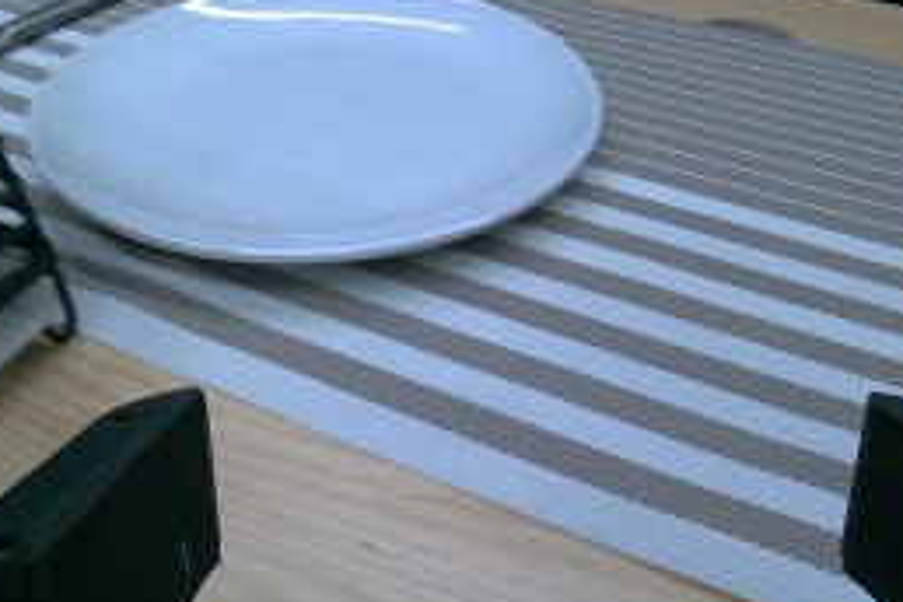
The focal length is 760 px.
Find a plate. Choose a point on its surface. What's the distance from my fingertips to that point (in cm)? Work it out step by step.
Where the fingertips would meet: pixel (523, 432), depth ≈ 11.2 cm
Plate: pixel (320, 103), depth ≈ 29.6 cm
Ahead = object depth − fingertip depth = 29.6 − 11.2 = 18.4 cm
Right of the fingertips ≈ -6.4 cm
Down from the fingertips ≈ -11.5 cm
Total distance = √(ahead² + right² + down²) = √(18.4² + (-6.4)² + (-11.5)²) = 22.6 cm
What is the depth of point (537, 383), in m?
0.207
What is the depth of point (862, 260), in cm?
24.6
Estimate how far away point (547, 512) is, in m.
0.180
